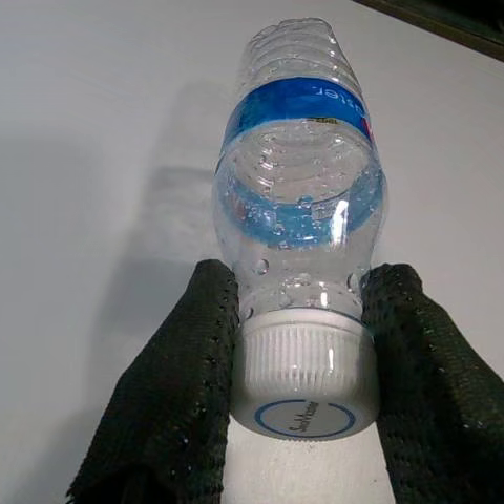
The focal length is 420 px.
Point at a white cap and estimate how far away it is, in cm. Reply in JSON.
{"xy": [305, 361], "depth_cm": 7.6}
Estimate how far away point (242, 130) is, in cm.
12.2
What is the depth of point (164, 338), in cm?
7.0
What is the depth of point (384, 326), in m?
0.084
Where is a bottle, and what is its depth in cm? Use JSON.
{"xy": [300, 183], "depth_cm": 10.9}
